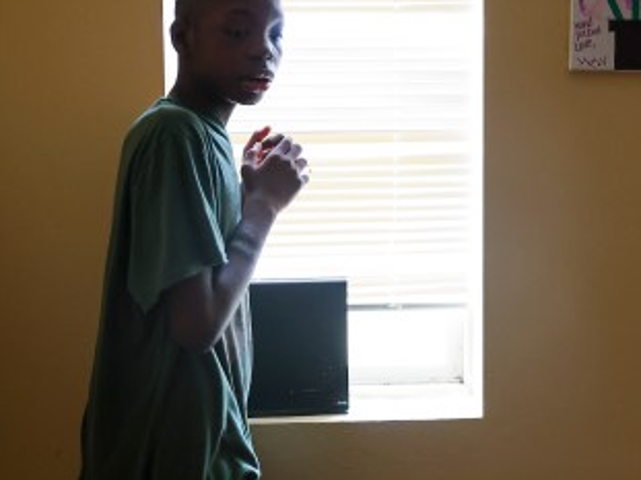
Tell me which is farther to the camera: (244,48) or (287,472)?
(287,472)

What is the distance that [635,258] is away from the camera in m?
1.68

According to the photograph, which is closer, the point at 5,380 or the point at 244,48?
the point at 244,48

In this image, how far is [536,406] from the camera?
1.70 metres

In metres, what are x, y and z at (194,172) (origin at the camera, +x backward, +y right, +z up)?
(-1.26, -0.17, 0.09)

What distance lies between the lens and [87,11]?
5.56 ft

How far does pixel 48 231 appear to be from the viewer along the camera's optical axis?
5.67 feet

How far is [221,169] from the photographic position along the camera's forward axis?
4.38 ft

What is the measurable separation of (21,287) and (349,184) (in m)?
0.65

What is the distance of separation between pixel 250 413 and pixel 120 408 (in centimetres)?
46

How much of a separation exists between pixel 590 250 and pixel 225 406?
79 centimetres

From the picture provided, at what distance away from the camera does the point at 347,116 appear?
5.94 ft

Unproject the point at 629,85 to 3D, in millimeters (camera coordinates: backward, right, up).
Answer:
(-1658, 598, 301)

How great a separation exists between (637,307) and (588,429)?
0.26 meters

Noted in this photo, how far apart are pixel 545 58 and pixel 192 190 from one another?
78 cm

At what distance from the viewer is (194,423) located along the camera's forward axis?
129 centimetres

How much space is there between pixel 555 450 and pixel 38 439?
1.00m

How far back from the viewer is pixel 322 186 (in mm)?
1819

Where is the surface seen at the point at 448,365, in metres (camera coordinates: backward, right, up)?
(-1.87, 0.27, -0.27)

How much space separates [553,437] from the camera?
1.71 m
